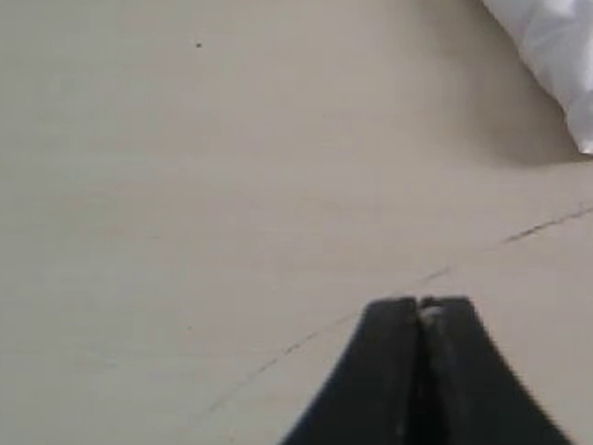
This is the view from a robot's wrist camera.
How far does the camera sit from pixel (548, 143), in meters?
Approx. 0.420 m.

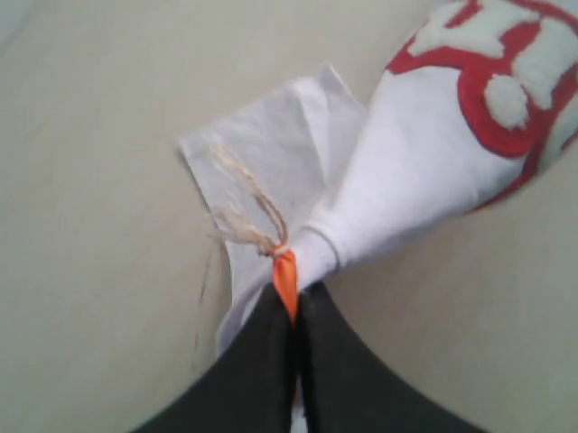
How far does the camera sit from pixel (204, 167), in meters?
Approx. 0.436 m.

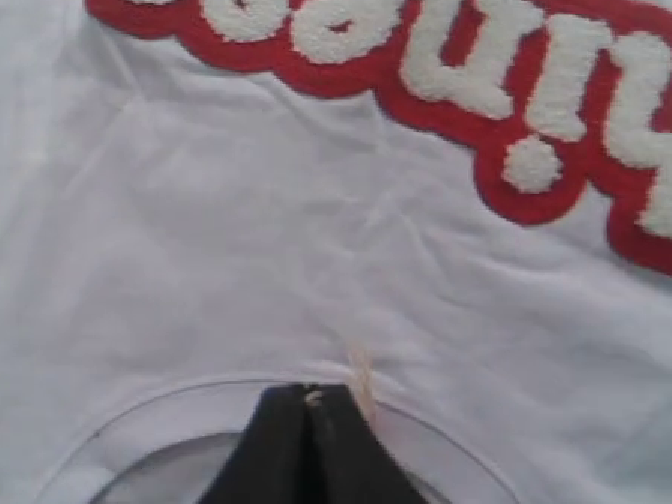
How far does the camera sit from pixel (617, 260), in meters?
Approx. 0.266 m.

